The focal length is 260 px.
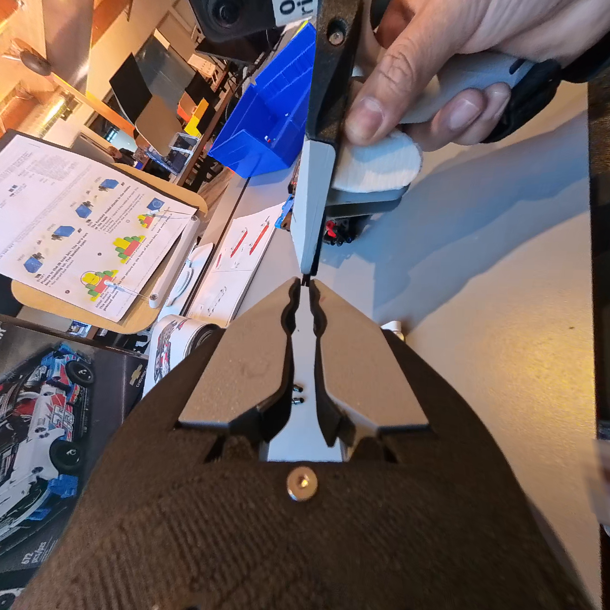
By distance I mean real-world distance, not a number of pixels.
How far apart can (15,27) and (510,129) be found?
25.096 feet

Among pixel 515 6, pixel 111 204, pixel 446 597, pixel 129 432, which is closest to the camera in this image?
pixel 446 597

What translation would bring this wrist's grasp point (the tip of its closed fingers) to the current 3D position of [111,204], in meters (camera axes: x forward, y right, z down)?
(0.370, -0.396, -0.190)

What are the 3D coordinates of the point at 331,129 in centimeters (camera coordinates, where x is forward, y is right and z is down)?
(11.6, 1.2, -7.9)

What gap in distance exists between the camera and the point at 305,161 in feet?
0.405

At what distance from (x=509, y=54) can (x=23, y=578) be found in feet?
2.903

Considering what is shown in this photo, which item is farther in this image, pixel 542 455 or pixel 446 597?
pixel 542 455

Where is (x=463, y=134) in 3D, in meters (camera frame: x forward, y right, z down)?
(0.143, 0.088, -0.095)

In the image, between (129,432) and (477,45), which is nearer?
(129,432)

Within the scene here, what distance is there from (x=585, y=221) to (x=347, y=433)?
179 millimetres

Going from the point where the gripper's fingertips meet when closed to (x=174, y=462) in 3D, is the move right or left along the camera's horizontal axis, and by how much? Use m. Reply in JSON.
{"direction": "left", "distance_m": 0.029}

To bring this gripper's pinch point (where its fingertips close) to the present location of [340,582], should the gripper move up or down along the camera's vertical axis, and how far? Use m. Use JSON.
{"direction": "down", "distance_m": 0.057}

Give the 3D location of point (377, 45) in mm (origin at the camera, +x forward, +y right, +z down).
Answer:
(125, 35, -126)

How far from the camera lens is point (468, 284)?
6.72 inches

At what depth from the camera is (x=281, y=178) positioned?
0.502 meters

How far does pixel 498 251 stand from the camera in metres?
0.166

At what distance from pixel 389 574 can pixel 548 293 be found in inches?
6.43

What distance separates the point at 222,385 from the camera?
7.4 cm

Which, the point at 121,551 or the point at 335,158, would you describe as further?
the point at 335,158

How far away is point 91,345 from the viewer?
480 millimetres

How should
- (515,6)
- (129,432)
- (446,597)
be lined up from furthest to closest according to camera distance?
(515,6), (129,432), (446,597)

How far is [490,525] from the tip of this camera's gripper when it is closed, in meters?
0.124

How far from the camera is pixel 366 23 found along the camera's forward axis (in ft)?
0.387

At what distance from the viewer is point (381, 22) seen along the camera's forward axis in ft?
0.407

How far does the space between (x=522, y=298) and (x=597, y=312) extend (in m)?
0.029

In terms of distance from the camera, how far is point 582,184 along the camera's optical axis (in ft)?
0.490

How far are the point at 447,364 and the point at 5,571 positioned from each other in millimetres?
760
